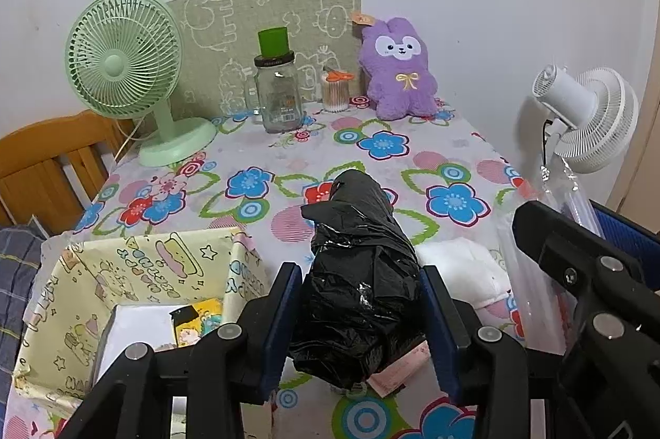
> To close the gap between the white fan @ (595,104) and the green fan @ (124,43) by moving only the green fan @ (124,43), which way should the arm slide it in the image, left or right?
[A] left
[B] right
B
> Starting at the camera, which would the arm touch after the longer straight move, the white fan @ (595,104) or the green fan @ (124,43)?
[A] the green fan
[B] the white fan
B
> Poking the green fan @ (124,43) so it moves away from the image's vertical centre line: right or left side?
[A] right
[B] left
A
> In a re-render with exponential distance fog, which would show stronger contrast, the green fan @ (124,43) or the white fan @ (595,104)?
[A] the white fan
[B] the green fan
B
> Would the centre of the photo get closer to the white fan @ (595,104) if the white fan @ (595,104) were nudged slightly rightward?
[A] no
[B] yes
A
